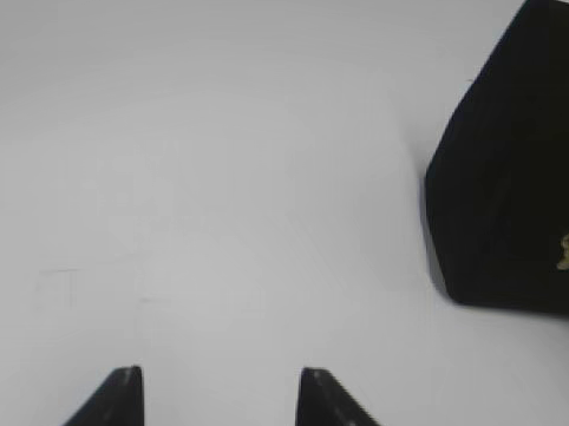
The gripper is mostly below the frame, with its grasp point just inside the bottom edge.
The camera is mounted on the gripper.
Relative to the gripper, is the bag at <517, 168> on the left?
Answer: no
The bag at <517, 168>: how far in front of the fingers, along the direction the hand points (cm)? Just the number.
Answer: 18.8
